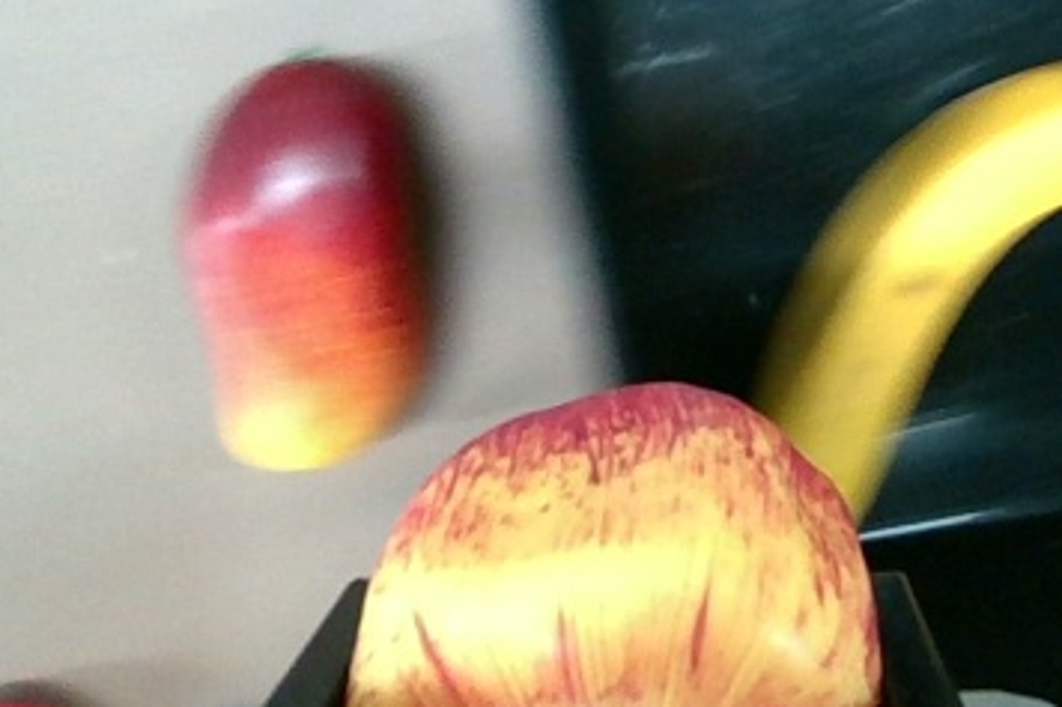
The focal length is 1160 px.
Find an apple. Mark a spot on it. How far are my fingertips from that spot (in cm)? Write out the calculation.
Where the fingertips would meet: at (631, 629), depth ≈ 16.4 cm
Apple: at (619, 654), depth ≈ 11.8 cm
Ahead = object depth - fingertip depth = 11.8 - 16.4 = -4.6 cm
Right of the fingertips ≈ 0.2 cm
Down from the fingertips ≈ -1.5 cm
Distance = √(ahead² + right² + down²) = √((-4.6)² + 0.2² + (-1.5)²) = 4.8 cm
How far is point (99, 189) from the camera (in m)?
0.353
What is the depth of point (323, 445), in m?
0.328
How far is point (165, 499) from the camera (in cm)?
37.7
